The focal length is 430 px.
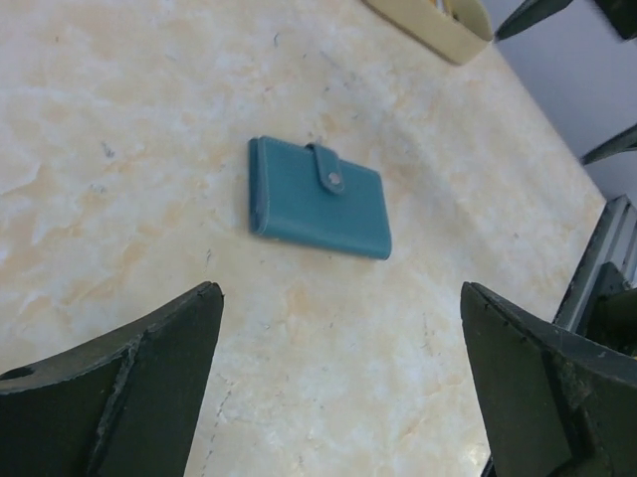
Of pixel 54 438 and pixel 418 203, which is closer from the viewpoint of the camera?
pixel 54 438

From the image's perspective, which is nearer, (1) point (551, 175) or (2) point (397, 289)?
(2) point (397, 289)

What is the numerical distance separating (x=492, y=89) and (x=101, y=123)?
49.5 cm

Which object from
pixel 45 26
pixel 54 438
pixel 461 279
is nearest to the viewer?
pixel 54 438

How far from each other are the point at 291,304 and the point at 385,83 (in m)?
0.27

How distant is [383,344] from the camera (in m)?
0.29

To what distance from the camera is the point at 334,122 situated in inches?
14.20

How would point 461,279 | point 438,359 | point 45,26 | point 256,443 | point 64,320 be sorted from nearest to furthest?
point 64,320 < point 256,443 < point 45,26 < point 438,359 < point 461,279

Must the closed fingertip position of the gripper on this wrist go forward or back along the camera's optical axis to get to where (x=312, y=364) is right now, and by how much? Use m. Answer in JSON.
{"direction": "forward", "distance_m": 0.111}

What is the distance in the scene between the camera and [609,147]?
0.21 m

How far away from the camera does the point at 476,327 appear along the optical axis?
12.9 centimetres

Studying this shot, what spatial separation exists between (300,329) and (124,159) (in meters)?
0.14

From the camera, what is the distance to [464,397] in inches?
12.40

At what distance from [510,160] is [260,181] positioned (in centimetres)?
36.3

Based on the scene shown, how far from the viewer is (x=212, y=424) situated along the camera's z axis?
217 mm

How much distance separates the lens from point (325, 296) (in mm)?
286

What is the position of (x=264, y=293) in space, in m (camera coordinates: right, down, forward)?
(-0.033, 0.033, 0.262)

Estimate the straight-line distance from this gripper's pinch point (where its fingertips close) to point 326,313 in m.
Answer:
0.13

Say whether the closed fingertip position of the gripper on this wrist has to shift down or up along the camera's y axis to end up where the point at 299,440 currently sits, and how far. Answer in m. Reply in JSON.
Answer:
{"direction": "down", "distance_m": 0.092}

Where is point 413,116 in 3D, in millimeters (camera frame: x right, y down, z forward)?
(96, -123, 430)

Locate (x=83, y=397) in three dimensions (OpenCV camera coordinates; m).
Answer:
(-0.038, 0.026, 0.072)

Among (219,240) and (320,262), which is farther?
(320,262)

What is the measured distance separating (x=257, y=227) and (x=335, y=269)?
6.6cm

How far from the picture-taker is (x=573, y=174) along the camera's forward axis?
60.3 cm

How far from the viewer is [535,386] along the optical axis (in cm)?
9.0

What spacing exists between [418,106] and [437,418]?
12.00 inches

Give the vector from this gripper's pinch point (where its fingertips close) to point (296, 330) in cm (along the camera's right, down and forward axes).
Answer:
(-2.1, 3.7, 11.4)
